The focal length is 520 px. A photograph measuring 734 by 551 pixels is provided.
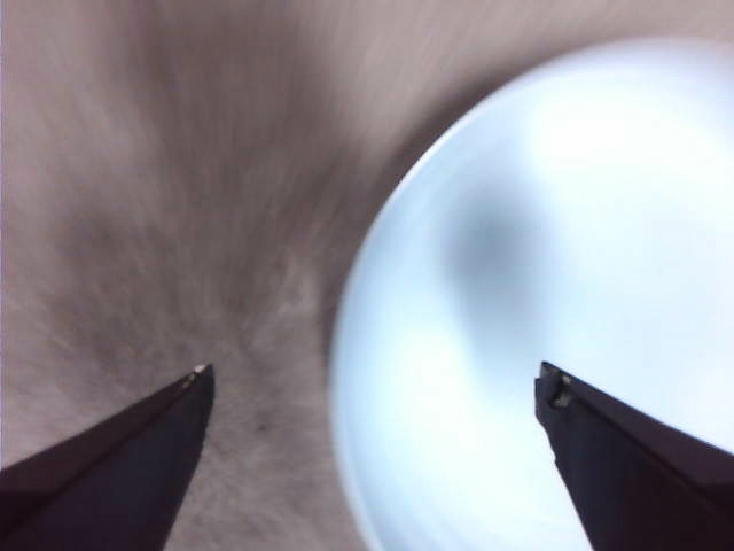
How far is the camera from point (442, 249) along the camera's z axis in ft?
0.572

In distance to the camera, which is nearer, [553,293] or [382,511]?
[382,511]

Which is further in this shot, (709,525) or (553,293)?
(553,293)

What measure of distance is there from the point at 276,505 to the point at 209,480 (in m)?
0.024

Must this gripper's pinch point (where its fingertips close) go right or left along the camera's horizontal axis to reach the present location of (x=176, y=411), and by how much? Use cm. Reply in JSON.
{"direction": "left", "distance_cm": 4.1}

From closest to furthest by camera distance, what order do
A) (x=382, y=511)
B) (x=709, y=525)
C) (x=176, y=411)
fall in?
(x=709, y=525), (x=176, y=411), (x=382, y=511)

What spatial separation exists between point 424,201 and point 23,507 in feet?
0.408

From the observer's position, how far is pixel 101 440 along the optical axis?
9.2 centimetres

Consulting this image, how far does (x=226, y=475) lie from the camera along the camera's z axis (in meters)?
0.174

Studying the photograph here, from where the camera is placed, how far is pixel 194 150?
6.88 inches

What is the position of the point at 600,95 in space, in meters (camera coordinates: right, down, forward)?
(0.073, -0.059, 0.170)

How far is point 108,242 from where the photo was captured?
0.563ft

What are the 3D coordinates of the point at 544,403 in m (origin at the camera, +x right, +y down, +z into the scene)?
(0.041, 0.031, 0.129)

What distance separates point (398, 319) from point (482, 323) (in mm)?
30

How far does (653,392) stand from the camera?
185 millimetres

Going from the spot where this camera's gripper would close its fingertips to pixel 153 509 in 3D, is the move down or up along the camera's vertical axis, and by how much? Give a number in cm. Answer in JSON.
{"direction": "down", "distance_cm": 1.8}

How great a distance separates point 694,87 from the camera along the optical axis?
17.1cm

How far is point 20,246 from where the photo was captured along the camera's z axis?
0.554 ft

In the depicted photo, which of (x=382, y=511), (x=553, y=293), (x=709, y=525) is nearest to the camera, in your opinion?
(x=709, y=525)

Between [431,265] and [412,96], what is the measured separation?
0.196 ft

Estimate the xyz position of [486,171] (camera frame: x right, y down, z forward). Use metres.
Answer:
(0.036, -0.035, 0.172)

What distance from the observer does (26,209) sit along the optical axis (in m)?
0.169

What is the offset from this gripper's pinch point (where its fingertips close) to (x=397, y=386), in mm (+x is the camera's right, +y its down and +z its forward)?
(7, 10, 42)

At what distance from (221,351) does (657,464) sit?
132mm

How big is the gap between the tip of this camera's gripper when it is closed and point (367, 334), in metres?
0.033

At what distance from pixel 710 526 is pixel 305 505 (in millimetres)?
131
